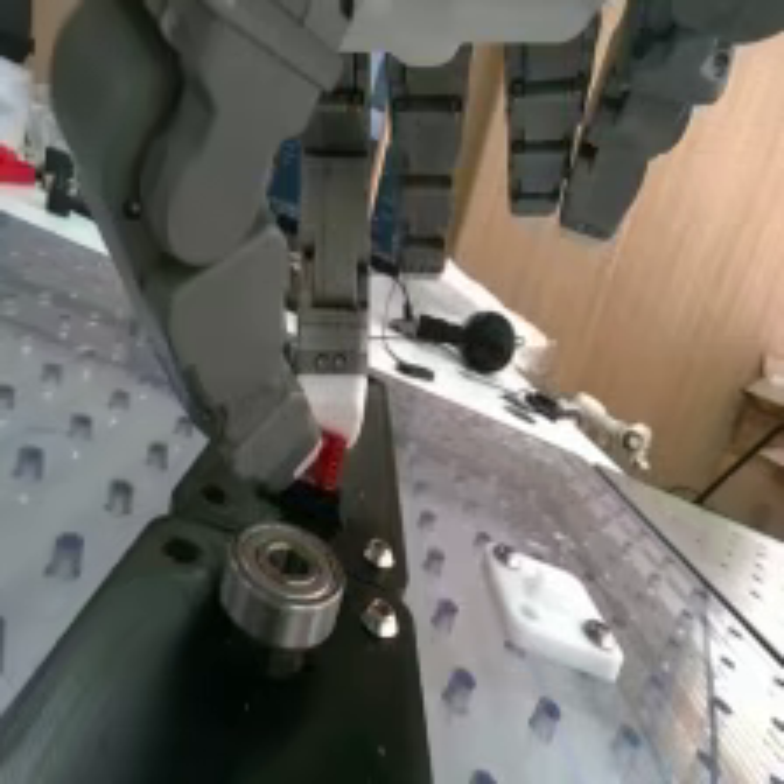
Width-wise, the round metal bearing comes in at 2cm.
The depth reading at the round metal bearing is 9cm.
